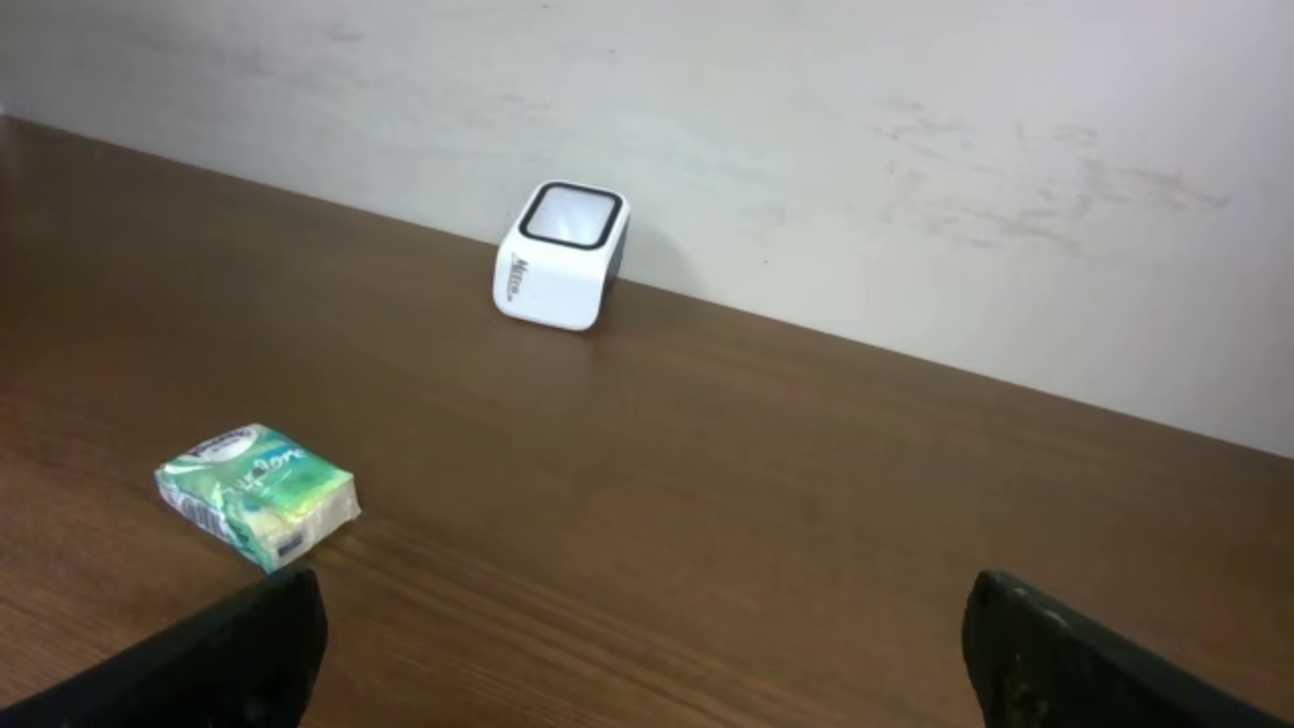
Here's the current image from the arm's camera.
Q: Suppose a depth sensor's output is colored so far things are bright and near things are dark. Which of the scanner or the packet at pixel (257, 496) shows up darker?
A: the packet
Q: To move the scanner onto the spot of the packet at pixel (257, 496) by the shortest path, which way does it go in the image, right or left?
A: left
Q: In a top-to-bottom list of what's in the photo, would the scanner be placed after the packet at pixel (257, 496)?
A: no
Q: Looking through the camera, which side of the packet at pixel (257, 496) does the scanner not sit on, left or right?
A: left
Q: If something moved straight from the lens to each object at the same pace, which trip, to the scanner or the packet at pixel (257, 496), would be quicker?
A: the packet
